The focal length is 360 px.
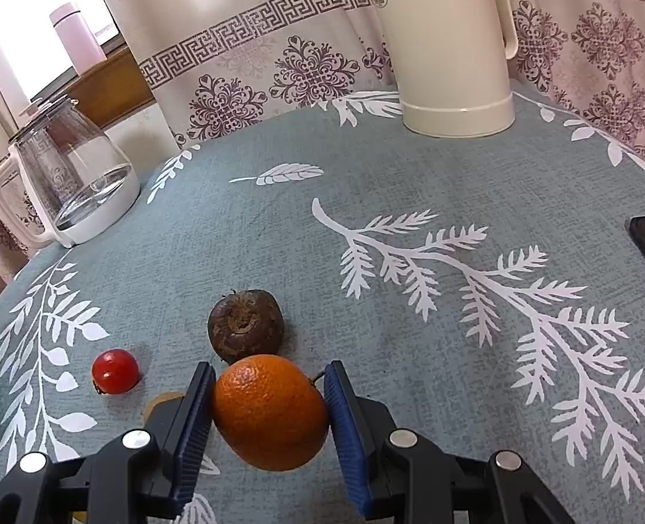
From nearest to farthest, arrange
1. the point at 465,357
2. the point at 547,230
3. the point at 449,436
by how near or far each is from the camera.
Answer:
1. the point at 449,436
2. the point at 465,357
3. the point at 547,230

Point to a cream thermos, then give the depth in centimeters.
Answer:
(442, 31), 25.4 centimeters

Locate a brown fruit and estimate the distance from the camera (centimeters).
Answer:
(246,325), 17.6 centimeters

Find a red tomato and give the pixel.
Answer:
(115, 372)

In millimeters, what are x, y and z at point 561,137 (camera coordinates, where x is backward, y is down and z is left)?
(-258, -113, -221)

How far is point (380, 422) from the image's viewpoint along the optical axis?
8.6cm

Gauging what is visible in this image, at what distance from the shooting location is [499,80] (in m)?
0.282

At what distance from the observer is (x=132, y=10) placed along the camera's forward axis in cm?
38.0

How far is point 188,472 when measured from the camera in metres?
0.069

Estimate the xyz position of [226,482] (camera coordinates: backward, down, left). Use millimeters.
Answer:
(-130, 96, 39)

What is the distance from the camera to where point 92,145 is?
15.55 inches

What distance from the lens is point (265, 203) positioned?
300 millimetres

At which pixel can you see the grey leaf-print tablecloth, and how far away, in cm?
(390, 176), 27.9 cm

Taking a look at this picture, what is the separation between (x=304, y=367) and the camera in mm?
169

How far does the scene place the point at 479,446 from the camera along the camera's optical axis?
0.116m

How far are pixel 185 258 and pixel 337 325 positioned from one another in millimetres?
154

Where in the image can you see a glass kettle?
[70,187]

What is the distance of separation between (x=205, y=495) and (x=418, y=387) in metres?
0.104

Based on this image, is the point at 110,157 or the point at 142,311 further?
the point at 110,157

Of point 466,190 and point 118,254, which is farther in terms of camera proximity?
point 118,254

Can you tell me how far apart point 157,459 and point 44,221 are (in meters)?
0.470

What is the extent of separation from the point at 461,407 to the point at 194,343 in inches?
6.07
